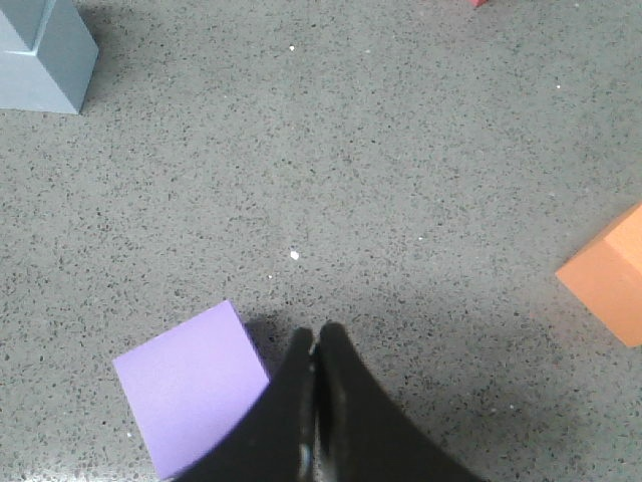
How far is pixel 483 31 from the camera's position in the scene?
0.39 meters

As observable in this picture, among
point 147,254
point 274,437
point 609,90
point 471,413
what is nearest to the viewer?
point 274,437

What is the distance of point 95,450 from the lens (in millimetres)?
276

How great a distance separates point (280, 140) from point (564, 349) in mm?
228

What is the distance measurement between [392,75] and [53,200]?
0.840ft

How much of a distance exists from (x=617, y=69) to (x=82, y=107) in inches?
15.76

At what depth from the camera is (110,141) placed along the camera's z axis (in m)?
0.35

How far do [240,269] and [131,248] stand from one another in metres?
0.07

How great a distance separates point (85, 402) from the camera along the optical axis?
0.28 meters

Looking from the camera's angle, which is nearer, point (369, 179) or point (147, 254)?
point (147, 254)

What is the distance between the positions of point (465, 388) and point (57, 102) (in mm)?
328

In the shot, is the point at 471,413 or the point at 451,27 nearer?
the point at 471,413

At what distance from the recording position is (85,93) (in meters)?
0.37

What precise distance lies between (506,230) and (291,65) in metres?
0.20

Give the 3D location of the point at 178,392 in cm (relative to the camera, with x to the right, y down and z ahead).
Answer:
(-6.5, 7.5, 23.1)

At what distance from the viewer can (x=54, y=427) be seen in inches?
11.02

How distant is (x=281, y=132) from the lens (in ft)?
1.17

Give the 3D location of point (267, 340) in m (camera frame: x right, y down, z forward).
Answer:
(-0.031, 0.067, 0.299)

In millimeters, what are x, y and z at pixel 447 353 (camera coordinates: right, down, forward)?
(78, 75, 298)

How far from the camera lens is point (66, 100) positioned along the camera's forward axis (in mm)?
345

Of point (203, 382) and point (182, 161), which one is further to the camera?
point (182, 161)

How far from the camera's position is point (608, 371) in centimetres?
29.5

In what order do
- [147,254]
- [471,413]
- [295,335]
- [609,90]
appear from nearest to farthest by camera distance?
[295,335] → [471,413] → [147,254] → [609,90]
